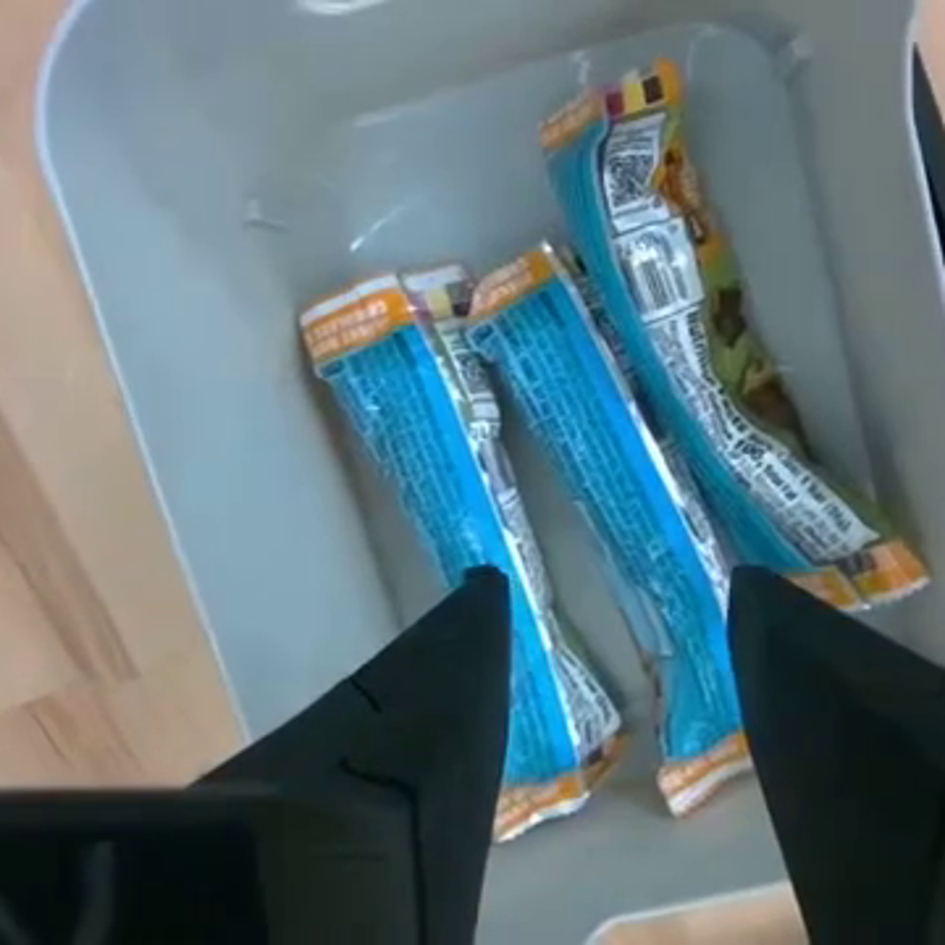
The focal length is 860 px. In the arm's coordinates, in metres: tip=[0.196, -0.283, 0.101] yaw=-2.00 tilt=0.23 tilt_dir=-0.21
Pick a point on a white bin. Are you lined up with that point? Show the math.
White bin: pixel (290, 140)
Going straight down, the gripper lands at: (623, 504)
Error right in the picture ≈ -0.076 m
Error up in the picture ≈ 0.080 m
Picture right, in the arm's axes = (cos(yaw), sin(yaw)) = (cos(-2.00), sin(-2.00)) = (-0.416, -0.909)
Picture up, in the arm's axes = (-sin(yaw), cos(yaw)) = (0.909, -0.416)
Move = error right × picture right + error up × picture up = -0.076 × (-0.416, -0.909) + 0.080 × (0.909, -0.416) = (0.104, 0.036) m
New position = tip + move = (0.196, -0.283) + (0.104, 0.036) = (0.300, -0.247) m
Distance to move = √(0.104² + 0.036²) = 0.110 m
Lined up (within 0.02 m)? 0.110 ≥ 0.02, so no
